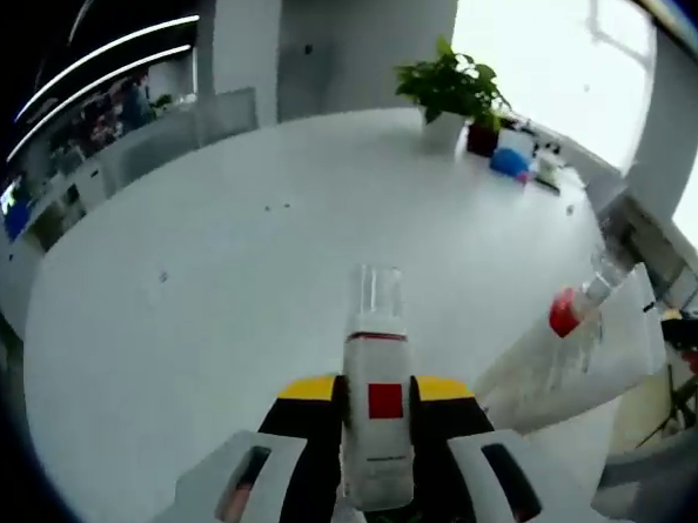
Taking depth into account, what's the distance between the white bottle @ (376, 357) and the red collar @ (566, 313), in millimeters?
Looks like 113 mm.
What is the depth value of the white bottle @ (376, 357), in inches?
Close to 4.1 in.
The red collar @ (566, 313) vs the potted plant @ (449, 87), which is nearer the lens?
Should be the red collar.
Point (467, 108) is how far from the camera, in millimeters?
About 563 mm from the camera.
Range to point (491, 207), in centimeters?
44.4 cm.
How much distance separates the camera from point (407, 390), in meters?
0.095 m, roughly.
